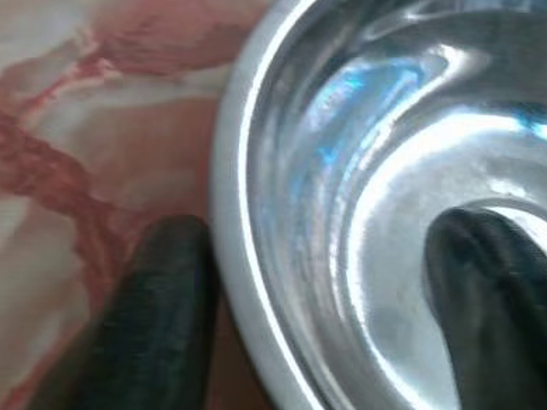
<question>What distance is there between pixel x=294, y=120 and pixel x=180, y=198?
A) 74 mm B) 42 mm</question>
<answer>B</answer>
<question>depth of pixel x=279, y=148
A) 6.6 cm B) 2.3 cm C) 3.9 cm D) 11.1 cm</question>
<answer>D</answer>
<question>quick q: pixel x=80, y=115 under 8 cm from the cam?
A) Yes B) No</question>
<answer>B</answer>
